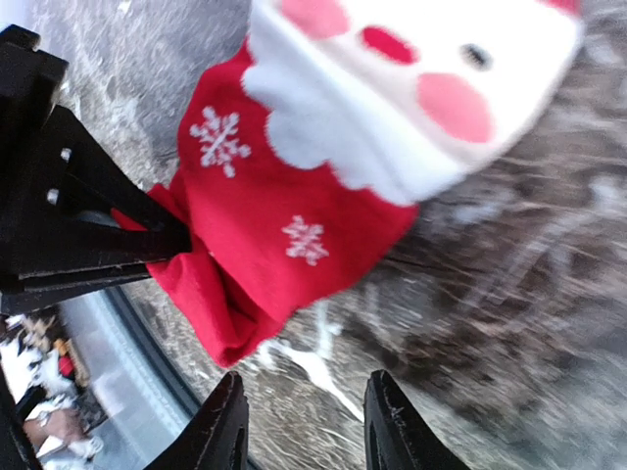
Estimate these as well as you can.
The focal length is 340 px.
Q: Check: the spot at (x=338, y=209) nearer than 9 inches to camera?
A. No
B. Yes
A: B.
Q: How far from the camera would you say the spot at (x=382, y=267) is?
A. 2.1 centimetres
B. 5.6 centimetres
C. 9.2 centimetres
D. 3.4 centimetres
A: C.
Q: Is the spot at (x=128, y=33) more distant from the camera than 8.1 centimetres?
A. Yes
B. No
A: A.
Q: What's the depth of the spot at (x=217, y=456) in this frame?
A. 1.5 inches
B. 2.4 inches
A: B.
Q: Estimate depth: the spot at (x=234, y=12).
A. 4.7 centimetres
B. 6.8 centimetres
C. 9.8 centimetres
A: C.
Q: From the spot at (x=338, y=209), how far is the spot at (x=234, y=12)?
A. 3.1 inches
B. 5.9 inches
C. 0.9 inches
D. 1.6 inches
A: A.
